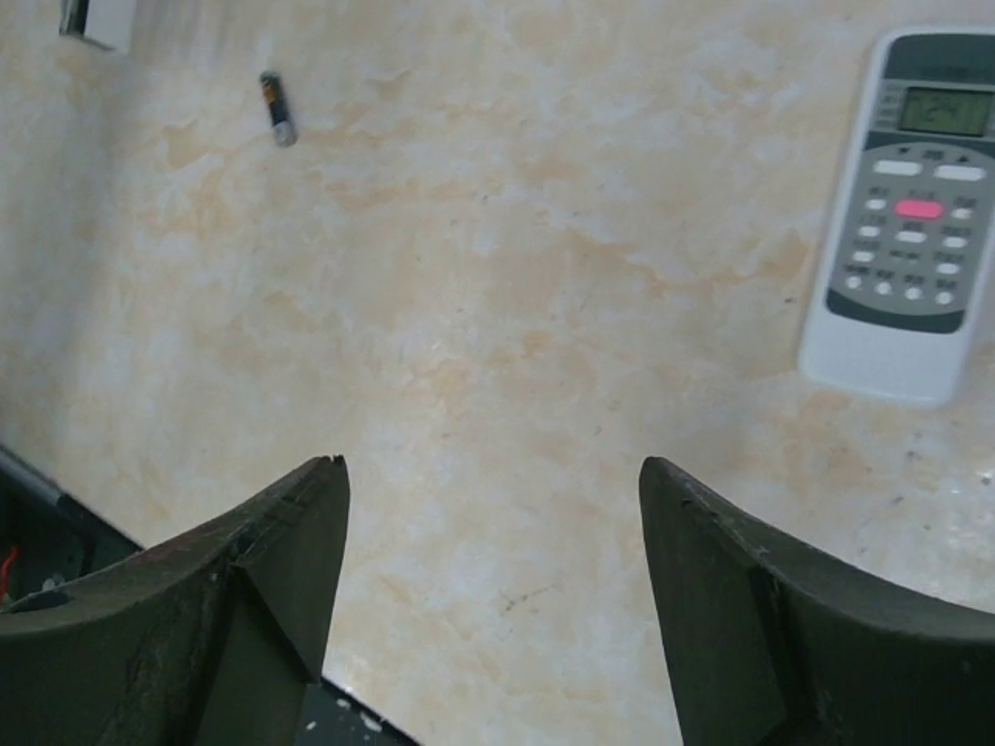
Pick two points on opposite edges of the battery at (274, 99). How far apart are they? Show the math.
Physical size ~ 4.3 cm
Opposite edges: (266, 71), (288, 144)
Size in the image = sqrt((288 - 266)**2 + (144 - 71)**2) = 76 px
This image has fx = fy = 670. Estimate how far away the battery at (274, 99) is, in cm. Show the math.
Distance from the camera = focal length * physical size / size in the image = 670 * 4.3 / 76 = 37.9 cm
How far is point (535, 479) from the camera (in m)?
0.311
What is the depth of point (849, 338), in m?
0.244
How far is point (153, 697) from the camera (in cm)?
6.8
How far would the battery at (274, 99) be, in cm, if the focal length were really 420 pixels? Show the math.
Distance from the camera = focal length * physical size / size in the image = 420 * 4.3 / 76 = 23.8 cm
